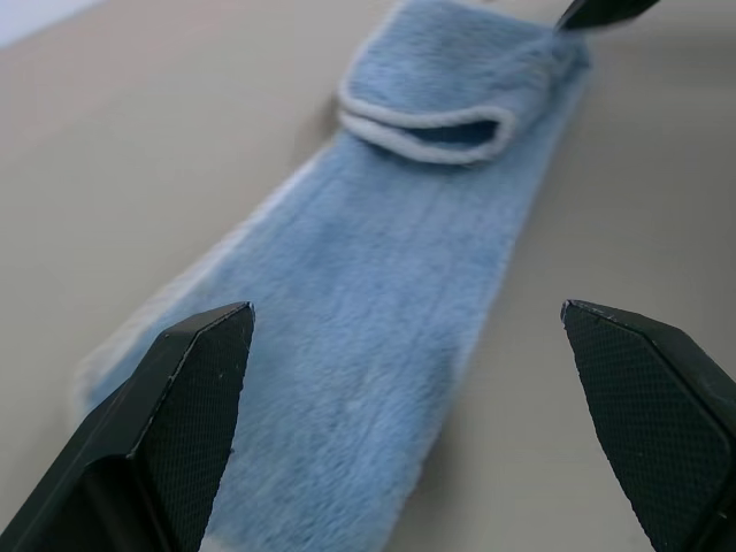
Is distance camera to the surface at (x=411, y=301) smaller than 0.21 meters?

Yes

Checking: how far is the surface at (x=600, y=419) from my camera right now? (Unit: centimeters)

That's 8.8 centimeters.

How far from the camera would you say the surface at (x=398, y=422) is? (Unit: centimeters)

13.1 centimeters or so.

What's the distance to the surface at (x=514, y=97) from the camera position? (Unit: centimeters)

Around 21.4 centimeters.

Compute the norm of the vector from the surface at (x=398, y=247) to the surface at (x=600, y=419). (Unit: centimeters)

Approximately 10.4 centimeters.

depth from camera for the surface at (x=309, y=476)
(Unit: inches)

It's 4.9 inches away.

